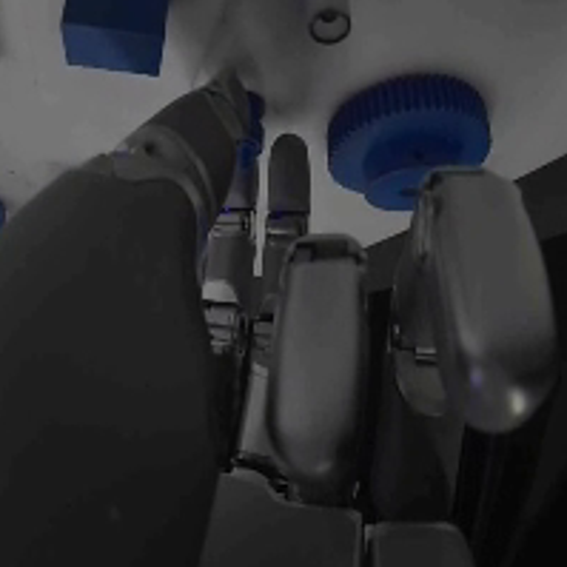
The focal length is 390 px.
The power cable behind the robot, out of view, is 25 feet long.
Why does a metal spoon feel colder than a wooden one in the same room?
Metal conducts heat away from your hand faster than wood does, so it feels colder.
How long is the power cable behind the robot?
The power cable is 25 feet long.
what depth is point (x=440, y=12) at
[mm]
92 millimeters
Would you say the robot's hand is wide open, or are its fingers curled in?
Partly closed, some fingers curled
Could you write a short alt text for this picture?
A dark robotic hand reaches over a pale surface with blue objects on it.
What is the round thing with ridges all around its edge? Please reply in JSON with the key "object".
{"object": "gear"}
